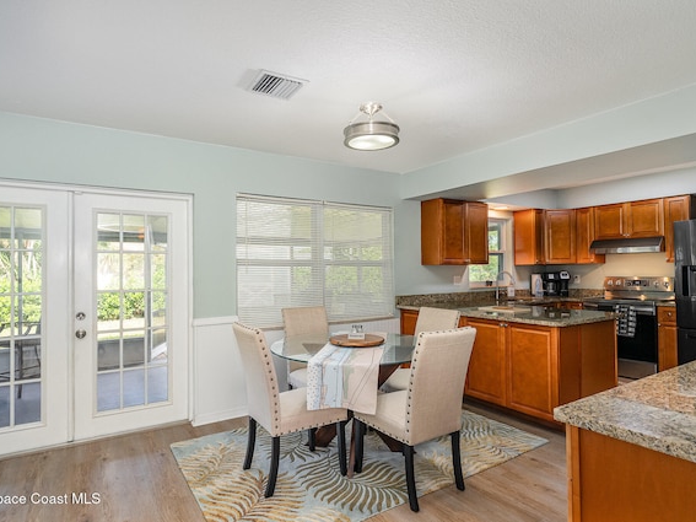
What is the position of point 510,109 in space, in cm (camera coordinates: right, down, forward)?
(112, -105, 290)

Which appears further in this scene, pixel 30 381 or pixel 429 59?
pixel 30 381

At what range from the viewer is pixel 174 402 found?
350cm

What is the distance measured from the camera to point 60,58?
2.09m

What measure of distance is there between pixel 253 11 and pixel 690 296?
4861mm

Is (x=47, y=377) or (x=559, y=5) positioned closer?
(x=559, y=5)

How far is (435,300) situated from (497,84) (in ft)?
9.84

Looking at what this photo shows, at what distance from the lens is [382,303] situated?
4713 mm

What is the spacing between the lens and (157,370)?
3454mm

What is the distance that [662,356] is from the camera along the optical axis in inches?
182

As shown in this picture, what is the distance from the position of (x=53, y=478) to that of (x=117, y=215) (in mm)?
1913

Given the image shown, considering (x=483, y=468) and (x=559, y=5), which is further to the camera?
(x=483, y=468)

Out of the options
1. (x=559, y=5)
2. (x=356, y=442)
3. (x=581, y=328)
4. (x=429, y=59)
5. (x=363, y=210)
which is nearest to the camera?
(x=559, y=5)

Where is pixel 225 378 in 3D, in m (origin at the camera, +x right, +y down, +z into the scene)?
(-1.11, 1.06, 3.65)

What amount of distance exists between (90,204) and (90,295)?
72 cm

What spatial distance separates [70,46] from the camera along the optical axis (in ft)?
6.47

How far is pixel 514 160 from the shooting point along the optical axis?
3.55 meters

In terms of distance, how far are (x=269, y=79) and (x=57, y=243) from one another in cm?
209

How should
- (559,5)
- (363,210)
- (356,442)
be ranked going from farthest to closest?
(363,210) → (356,442) → (559,5)

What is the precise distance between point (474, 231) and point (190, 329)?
11.3ft

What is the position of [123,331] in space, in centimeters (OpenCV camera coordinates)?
(-186, 58, 331)

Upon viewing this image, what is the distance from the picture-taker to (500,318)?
3738 mm

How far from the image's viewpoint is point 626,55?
2199 mm
